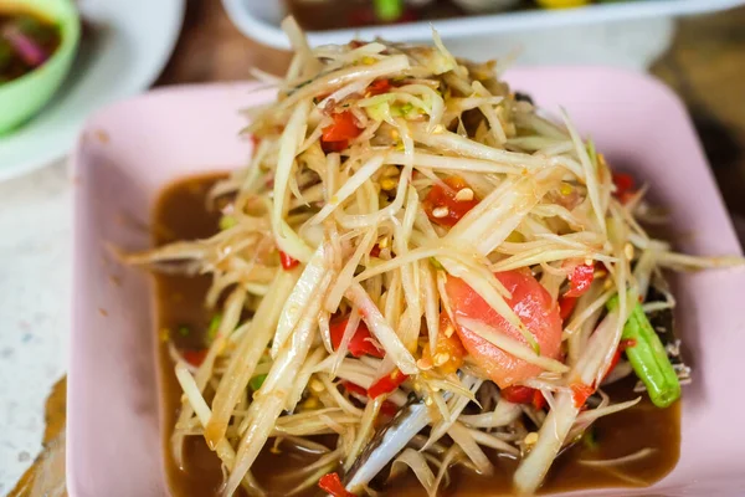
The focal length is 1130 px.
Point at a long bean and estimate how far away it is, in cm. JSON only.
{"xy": [650, 358], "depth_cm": 33.4}
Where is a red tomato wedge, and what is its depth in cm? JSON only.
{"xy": [525, 311], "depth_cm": 31.5}
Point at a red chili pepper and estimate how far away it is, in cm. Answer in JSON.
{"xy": [448, 203], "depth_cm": 32.3}
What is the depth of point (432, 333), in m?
0.31
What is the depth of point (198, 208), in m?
0.40
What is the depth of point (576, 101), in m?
0.41
